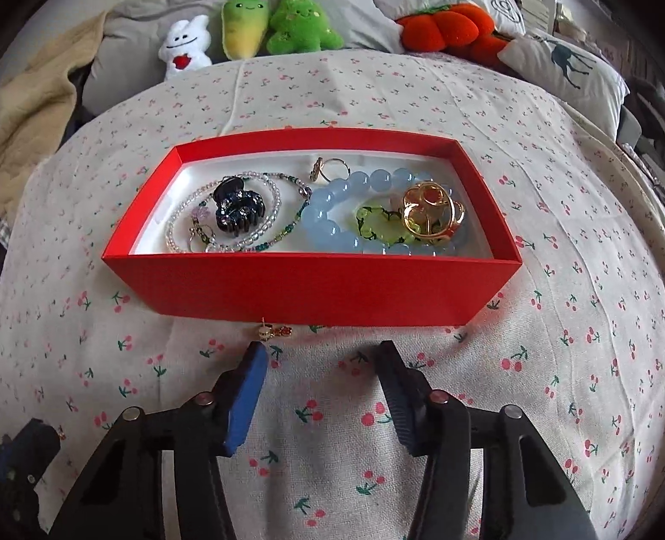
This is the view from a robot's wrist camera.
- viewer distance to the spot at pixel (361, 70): 29.5 centimetres
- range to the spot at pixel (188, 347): 11.8 centimetres
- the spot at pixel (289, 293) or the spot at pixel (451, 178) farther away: the spot at pixel (451, 178)
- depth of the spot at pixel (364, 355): 11.8 centimetres
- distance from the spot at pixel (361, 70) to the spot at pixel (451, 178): 28.6 centimetres
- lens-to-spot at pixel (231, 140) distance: 13.9 centimetres
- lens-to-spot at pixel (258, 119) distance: 24.7 centimetres
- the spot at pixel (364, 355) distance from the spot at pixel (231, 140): 14.5 centimetres
